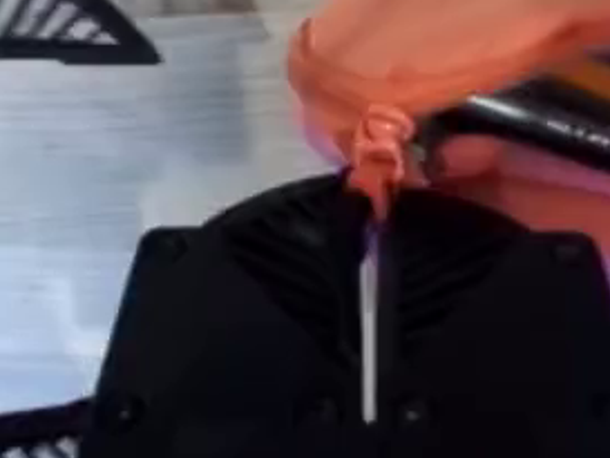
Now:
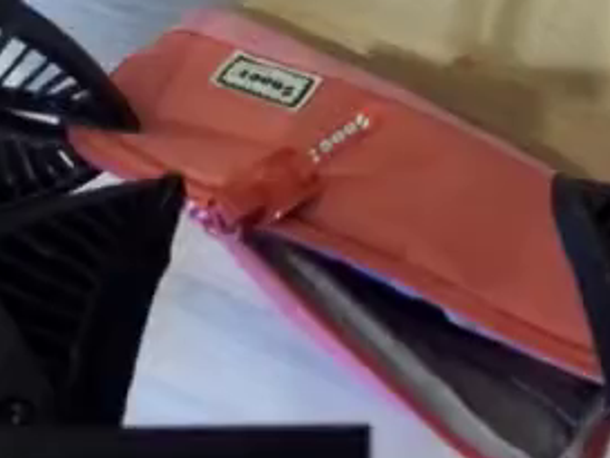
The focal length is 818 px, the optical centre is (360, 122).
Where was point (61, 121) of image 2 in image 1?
moved
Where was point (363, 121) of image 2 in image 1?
moved
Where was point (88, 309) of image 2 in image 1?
on the gripper
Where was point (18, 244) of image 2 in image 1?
on the gripper
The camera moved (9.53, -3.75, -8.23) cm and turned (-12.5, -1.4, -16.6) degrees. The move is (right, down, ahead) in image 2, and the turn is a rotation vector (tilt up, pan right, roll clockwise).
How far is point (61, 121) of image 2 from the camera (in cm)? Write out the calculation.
Same point in image 1: it moved, so can't triangulate
Estimated depth ≈ 27.4 cm
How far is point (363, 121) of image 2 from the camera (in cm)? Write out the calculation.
Same point in image 1: it moved, so can't triangulate
Estimated depth ≈ 27.3 cm
